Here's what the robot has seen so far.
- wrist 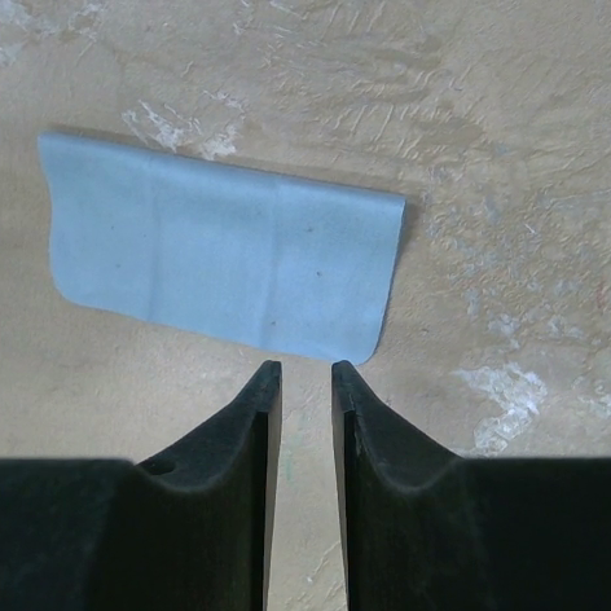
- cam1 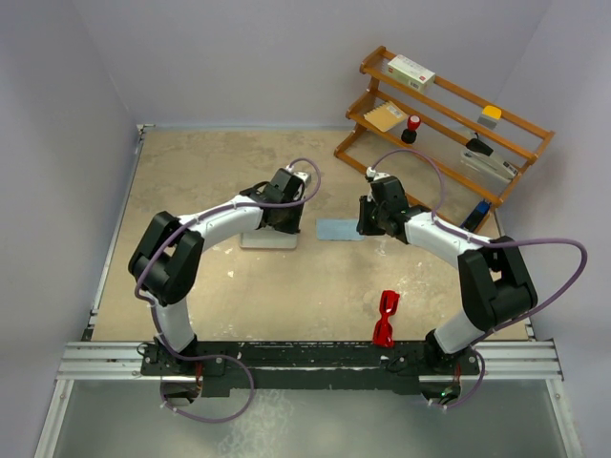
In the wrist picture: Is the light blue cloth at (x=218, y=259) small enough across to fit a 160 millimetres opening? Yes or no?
Yes.
